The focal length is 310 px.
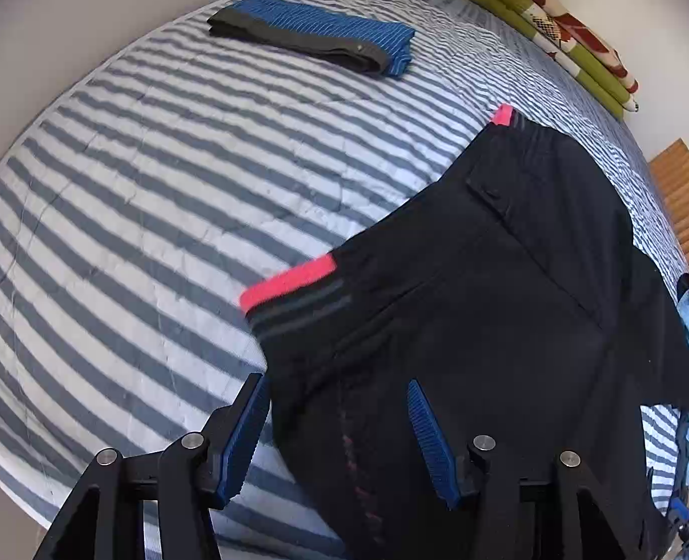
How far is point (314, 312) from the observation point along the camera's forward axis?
0.508 feet

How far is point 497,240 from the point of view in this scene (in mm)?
205

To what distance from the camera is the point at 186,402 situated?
121mm

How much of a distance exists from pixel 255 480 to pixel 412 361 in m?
0.100

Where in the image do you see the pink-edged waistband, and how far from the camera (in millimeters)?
[288,284], 157 millimeters

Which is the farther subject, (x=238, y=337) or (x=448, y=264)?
(x=448, y=264)

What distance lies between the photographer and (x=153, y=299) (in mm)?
133

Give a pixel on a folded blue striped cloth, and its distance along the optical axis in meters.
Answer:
[317, 36], 0.234 meters

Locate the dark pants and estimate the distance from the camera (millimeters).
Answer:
(477, 277), 184 millimeters

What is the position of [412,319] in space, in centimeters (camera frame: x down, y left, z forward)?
(2.1, -3.7, 16.5)

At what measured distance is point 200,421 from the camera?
4.75 inches

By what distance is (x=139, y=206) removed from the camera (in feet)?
0.485

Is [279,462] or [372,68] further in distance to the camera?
[372,68]

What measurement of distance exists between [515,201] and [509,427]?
17.5 centimetres

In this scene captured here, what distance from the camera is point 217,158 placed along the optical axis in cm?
17.2

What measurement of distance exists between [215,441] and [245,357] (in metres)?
0.068

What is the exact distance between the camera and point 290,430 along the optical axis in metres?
0.132

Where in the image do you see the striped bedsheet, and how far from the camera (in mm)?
(147, 198), 151 mm

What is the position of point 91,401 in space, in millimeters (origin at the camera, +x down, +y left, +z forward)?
(57, 124, 105)

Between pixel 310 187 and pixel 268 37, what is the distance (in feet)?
0.649
